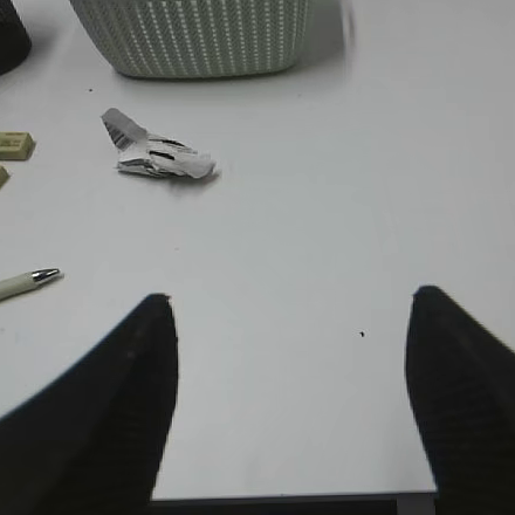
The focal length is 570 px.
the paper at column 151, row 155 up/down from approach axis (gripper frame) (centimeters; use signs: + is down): 6.7
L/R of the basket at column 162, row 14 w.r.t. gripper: left
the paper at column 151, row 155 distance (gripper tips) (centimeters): 34.0
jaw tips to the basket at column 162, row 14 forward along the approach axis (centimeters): 37.3
